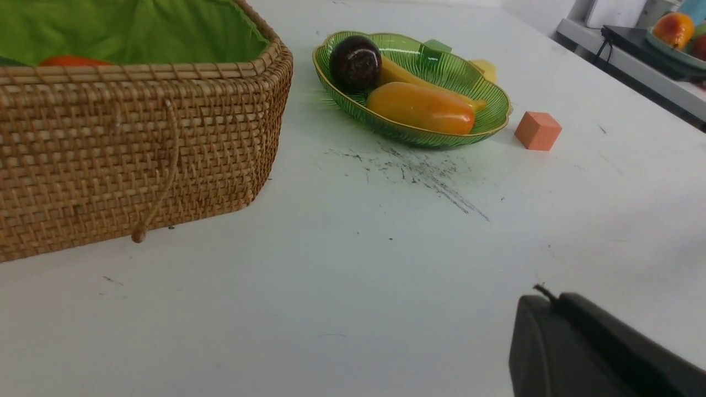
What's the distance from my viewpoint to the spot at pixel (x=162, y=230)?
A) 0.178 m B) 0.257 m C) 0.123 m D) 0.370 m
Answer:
D
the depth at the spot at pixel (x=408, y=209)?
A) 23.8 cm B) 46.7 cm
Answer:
B
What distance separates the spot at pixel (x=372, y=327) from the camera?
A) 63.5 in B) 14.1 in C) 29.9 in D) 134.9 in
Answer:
B
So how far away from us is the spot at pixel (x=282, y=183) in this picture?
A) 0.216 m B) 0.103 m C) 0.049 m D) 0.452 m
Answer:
D
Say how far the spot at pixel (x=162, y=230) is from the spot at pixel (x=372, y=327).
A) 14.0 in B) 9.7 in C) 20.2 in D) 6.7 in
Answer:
D
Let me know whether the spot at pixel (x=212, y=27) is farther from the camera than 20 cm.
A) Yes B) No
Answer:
A
